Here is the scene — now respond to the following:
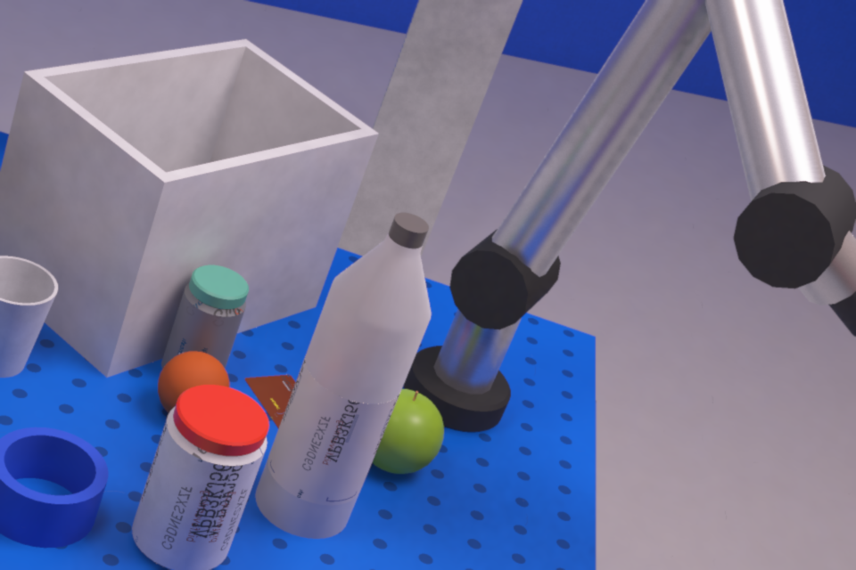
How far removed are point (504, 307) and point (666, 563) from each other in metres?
1.261

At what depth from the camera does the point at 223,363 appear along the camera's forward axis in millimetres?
1619

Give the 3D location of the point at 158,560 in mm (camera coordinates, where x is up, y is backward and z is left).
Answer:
(-229, -1396, 224)

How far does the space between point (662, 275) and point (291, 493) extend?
228.2 centimetres

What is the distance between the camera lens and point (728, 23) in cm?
143.0

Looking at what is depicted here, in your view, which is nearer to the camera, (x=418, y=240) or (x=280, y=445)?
(x=418, y=240)

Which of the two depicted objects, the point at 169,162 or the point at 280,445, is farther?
the point at 169,162

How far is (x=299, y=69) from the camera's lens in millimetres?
3927

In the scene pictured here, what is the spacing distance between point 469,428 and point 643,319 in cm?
179.8

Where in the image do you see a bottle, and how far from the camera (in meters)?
(348, 386), 1.414 meters

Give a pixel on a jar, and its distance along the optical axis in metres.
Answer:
(201, 478), 1.349 metres

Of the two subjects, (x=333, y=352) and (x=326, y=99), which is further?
(x=326, y=99)

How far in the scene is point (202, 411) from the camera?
53.53 inches

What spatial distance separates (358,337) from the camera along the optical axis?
1391 mm

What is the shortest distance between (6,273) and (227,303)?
20.4 cm

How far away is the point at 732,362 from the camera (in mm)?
3440

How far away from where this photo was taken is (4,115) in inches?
129.37

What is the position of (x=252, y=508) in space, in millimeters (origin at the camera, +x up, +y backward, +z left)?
(-200, -1507, 157)

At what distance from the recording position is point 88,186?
1.553 metres
